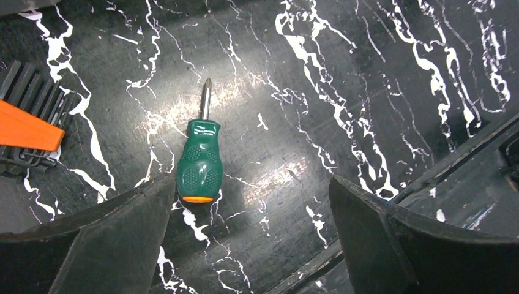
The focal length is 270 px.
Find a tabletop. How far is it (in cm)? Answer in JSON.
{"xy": [342, 92], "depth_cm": 26.5}
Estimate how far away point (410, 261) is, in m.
0.073
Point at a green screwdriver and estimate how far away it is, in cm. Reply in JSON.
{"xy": [199, 162], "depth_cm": 18.6}
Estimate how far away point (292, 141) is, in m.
0.244
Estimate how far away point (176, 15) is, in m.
0.220
